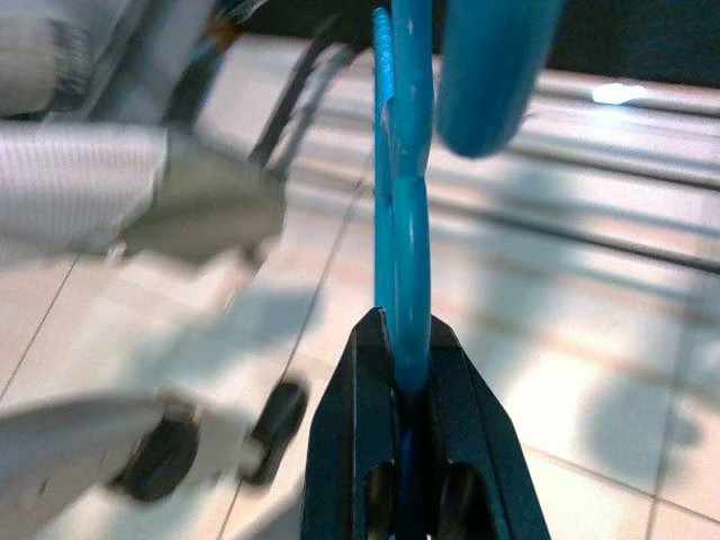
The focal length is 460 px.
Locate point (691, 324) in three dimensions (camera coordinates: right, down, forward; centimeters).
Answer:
(46.2, 8.8, 62.7)

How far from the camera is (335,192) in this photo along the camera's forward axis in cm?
84.2

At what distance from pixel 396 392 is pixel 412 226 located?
0.027 m

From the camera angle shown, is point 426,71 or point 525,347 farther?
point 525,347

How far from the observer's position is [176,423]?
17.56 inches

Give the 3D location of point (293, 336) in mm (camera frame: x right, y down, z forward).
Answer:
(-114, 131, 790)

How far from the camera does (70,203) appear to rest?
12.55 inches

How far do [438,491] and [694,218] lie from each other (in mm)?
772

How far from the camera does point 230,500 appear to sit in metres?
0.748

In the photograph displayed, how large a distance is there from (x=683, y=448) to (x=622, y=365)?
0.119 meters

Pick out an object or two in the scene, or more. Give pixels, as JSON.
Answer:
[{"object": "thin blue plastic hanger", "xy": [405, 225]}]

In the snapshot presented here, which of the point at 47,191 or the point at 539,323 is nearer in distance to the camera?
the point at 47,191

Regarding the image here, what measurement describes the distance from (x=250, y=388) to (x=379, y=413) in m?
0.765

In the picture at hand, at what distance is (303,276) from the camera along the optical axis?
813mm

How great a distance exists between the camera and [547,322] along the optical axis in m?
0.676

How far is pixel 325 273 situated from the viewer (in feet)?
2.635

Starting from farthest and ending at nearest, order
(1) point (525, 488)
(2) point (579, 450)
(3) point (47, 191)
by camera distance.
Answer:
(2) point (579, 450) > (3) point (47, 191) > (1) point (525, 488)

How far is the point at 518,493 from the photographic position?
62 mm
